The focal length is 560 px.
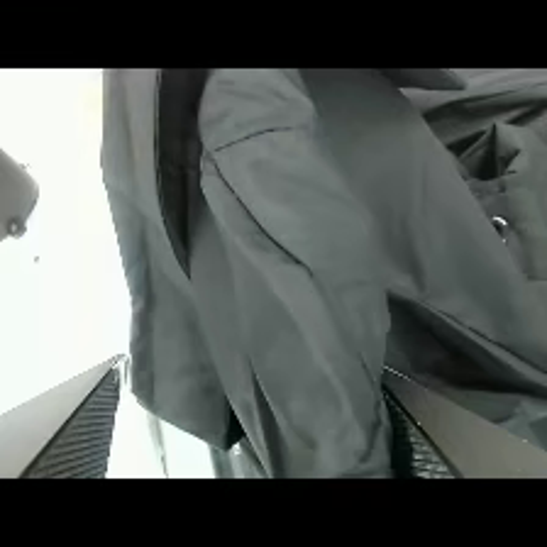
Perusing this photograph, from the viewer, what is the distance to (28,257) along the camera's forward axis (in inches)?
23.65

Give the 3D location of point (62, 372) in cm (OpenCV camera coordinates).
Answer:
(-15.7, 6.2, 50.2)

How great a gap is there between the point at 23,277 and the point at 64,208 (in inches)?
3.47

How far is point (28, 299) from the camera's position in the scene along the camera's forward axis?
1.871 ft

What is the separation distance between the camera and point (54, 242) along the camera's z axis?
23.48 inches

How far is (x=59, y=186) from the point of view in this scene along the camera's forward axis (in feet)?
2.09

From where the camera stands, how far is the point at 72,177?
2.093 feet

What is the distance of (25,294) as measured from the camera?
57.6cm

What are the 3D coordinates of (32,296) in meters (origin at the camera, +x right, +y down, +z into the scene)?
(-0.208, -0.007, 0.570)

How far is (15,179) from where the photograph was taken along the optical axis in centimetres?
59.6

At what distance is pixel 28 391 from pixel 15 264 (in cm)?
16.3

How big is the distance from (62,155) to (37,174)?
38 millimetres

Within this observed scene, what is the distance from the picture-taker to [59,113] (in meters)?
0.70

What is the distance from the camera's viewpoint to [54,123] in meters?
0.69

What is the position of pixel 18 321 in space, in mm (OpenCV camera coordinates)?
(-219, 18, 559)
